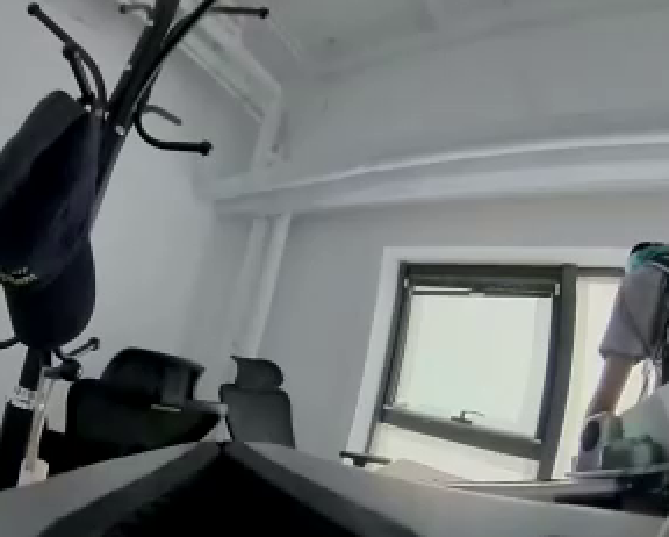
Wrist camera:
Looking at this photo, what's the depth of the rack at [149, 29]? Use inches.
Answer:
Around 16.3 inches.
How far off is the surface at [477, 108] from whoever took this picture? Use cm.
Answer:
I'd say 198.6 centimeters.
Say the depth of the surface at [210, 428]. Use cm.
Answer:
Approximately 107.0 centimeters.
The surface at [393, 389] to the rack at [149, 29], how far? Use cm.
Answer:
Roughly 202.4 centimeters in a straight line.
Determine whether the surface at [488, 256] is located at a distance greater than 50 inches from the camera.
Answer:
Yes.
